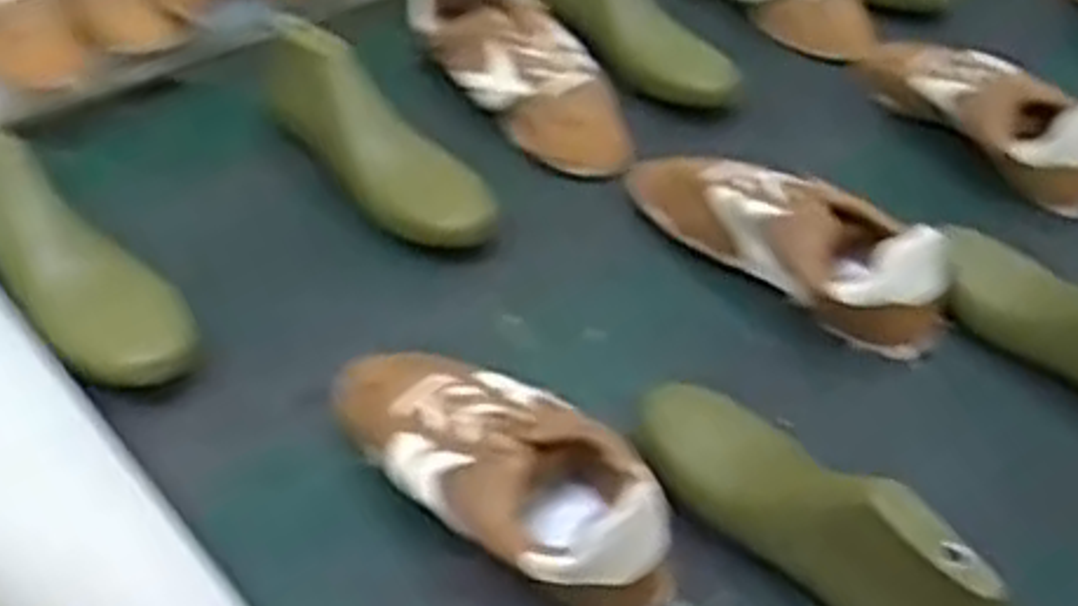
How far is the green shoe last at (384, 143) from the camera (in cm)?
98.4
